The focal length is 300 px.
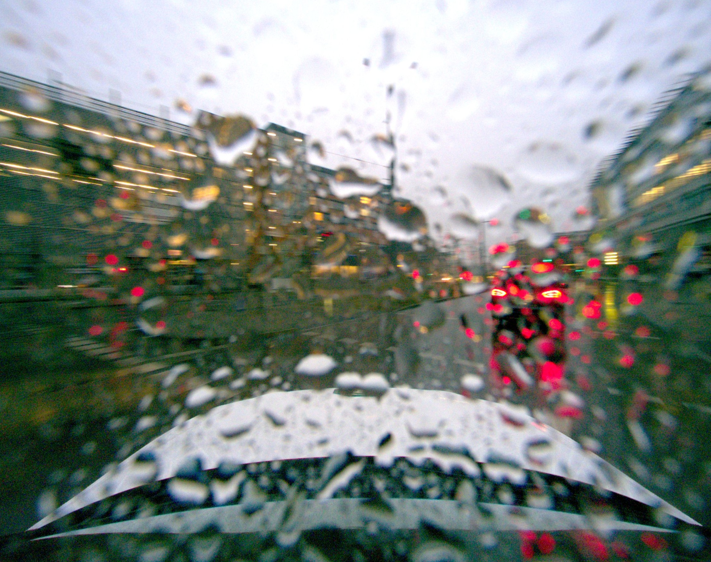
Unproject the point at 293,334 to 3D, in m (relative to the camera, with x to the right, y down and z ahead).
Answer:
(-1.65, 1.41, 8.06)

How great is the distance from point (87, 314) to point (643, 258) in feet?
270

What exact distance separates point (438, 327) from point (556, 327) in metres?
2.95

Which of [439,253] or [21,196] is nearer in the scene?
[21,196]

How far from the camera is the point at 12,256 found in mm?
31659

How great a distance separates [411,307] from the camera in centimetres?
1379

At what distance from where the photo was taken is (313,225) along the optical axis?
6288 centimetres

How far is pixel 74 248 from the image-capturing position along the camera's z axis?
3441cm

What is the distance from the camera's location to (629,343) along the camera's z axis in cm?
668

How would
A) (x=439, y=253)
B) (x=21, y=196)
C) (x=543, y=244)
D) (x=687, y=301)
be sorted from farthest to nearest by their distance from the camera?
1. (x=439, y=253)
2. (x=21, y=196)
3. (x=687, y=301)
4. (x=543, y=244)

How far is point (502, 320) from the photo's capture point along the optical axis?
8.13m

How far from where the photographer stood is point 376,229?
28.1 metres

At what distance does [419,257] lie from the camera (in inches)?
3134

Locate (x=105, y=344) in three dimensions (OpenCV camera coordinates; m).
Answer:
(-5.50, 1.37, 6.57)

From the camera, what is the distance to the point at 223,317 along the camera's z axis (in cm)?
786

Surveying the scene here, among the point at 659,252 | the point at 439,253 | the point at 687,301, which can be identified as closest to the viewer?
the point at 687,301

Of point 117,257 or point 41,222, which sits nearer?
point 41,222

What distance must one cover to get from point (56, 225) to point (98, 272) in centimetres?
639

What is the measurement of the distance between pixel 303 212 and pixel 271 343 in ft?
25.4

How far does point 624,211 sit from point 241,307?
67.2m

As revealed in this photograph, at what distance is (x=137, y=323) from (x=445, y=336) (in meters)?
9.00

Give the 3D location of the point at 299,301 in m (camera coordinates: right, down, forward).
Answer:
(-3.24, 1.20, 17.42)

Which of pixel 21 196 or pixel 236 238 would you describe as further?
pixel 236 238
